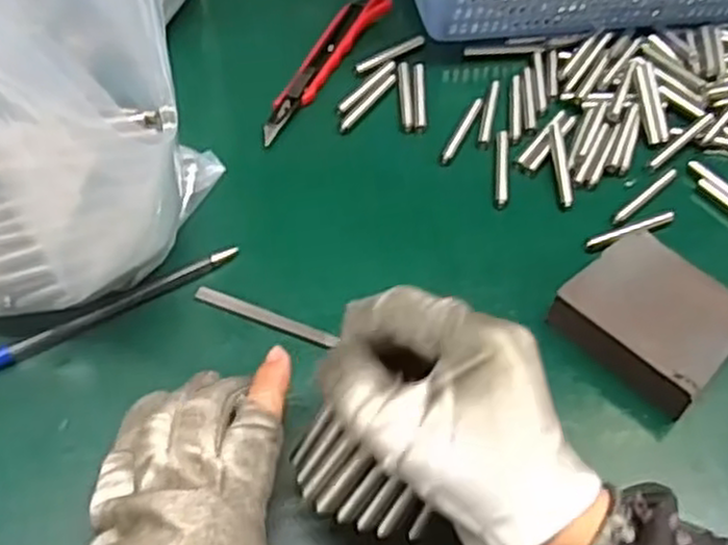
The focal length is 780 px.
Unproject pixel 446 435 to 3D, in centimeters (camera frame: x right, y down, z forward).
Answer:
(2.8, 5.6, 26.9)

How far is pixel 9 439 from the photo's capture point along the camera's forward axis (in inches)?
13.97

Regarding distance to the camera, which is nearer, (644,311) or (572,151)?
(644,311)

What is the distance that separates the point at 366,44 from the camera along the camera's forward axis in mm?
529

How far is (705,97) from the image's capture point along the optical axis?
497mm

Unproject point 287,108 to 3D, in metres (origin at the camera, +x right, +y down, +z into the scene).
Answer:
(-0.047, -0.101, 0.487)

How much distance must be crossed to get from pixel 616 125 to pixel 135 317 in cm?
31.1

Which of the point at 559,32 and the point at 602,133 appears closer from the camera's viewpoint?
the point at 602,133

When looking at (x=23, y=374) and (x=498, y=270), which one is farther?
(x=498, y=270)

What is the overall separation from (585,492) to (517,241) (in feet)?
0.62

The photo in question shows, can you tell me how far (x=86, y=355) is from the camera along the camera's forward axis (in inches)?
15.22

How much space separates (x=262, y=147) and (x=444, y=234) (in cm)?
12.3

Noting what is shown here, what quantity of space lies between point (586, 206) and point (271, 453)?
0.25m

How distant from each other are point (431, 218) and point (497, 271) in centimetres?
5.2

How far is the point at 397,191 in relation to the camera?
466mm

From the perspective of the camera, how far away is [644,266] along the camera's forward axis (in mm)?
402

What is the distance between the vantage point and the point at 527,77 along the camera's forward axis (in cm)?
52.1

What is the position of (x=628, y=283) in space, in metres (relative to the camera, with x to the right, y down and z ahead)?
(0.135, 0.006, 0.395)

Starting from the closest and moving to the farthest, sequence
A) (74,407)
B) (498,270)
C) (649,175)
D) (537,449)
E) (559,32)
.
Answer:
(537,449), (74,407), (498,270), (649,175), (559,32)

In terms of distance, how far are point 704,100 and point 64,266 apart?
0.40 meters

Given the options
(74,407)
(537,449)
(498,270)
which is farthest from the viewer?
(498,270)

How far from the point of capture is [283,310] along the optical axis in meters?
0.41

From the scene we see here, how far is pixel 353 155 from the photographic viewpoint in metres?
0.48
